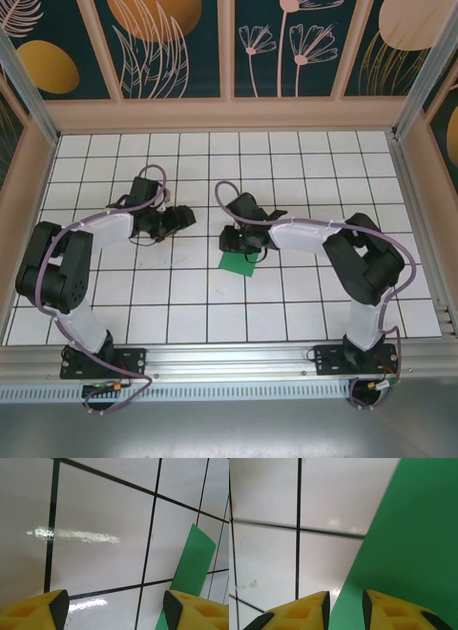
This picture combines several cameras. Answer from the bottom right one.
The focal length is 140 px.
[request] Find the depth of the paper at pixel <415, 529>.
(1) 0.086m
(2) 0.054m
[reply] 1
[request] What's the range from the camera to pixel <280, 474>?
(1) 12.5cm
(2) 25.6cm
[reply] 1
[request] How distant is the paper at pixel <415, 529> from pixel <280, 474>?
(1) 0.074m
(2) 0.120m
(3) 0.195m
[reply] 2
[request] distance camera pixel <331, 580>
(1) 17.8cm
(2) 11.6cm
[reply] 2
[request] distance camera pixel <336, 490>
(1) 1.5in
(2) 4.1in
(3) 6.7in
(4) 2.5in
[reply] 2
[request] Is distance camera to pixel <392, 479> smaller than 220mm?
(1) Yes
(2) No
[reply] 1
